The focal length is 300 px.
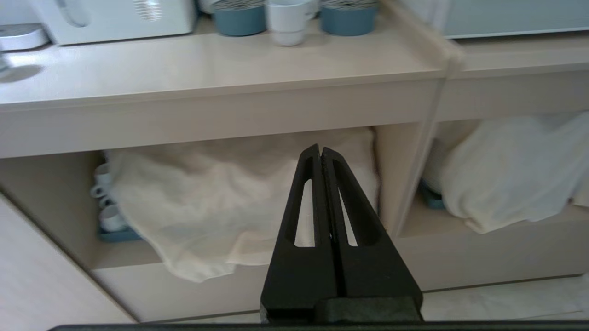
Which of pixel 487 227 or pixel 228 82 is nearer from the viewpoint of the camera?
pixel 228 82

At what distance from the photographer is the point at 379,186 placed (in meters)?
0.837

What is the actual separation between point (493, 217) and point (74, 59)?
42.28 inches

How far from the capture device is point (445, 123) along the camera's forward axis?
31.03 inches

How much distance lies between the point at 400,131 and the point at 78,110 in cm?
61.1

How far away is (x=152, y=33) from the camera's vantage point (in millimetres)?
641

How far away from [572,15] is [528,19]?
7.9 centimetres

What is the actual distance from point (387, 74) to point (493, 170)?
522 mm

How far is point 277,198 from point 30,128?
50.3 cm

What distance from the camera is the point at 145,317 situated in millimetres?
991

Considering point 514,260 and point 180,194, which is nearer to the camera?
point 180,194

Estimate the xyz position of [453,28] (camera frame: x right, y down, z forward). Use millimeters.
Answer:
(289, -256, 545)

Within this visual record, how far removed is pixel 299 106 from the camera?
0.513m

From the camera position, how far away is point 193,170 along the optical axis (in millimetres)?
785

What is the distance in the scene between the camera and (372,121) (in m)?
0.551

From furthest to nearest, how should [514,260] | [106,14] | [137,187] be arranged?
1. [514,260]
2. [137,187]
3. [106,14]

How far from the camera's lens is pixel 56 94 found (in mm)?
469

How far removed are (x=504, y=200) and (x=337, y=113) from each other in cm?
62.9

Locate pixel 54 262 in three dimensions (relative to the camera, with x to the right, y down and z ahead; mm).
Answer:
(-581, 226, 721)

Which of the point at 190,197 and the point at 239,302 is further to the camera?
the point at 239,302

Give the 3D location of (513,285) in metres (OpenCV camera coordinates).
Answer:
(0.822, 0.441, 1.124)

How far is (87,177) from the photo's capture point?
0.821 metres

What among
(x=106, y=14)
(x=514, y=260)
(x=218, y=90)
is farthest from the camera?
(x=514, y=260)
